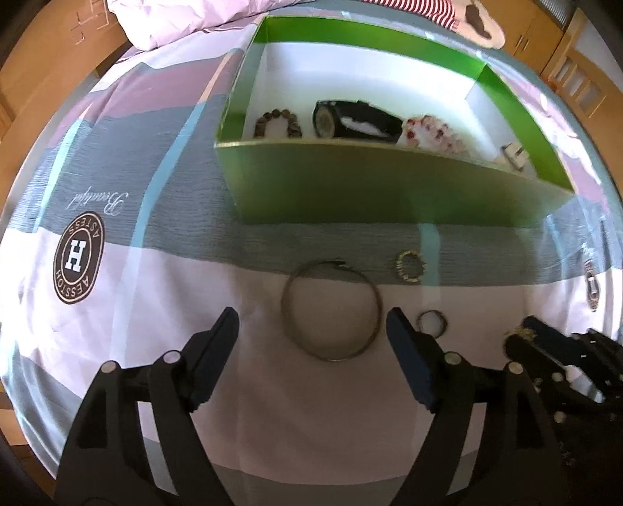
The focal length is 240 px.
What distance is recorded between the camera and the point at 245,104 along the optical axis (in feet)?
0.41

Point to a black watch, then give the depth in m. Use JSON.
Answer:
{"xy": [356, 118], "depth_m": 0.181}

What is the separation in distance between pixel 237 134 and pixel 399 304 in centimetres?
13.2

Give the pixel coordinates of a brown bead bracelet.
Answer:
[278, 124]

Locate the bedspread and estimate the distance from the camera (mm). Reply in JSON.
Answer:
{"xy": [128, 296], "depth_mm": 121}

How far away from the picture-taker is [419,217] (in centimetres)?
14.5

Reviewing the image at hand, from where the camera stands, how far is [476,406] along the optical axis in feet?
0.36

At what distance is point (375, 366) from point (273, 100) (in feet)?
0.74

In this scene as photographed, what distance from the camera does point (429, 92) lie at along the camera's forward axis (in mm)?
223

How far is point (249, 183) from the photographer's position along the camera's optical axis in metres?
0.10

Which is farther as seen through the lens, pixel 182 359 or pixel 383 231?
pixel 383 231

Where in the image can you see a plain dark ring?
[431,323]

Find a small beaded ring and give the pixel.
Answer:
(409, 266)

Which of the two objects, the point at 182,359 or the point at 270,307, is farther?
the point at 270,307

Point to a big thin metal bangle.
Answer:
[331, 310]

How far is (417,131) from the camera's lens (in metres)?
0.19

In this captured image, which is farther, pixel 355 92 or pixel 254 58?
pixel 355 92

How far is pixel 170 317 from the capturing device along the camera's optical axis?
12.0cm

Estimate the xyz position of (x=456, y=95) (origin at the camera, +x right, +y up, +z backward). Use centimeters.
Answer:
(19.3, 20.1, -22.7)

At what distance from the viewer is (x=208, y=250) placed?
0.448 ft

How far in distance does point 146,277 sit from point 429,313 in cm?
18.2

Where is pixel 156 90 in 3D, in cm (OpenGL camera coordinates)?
(-18.9, 19.2, -19.9)

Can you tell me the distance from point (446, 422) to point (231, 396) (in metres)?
0.11
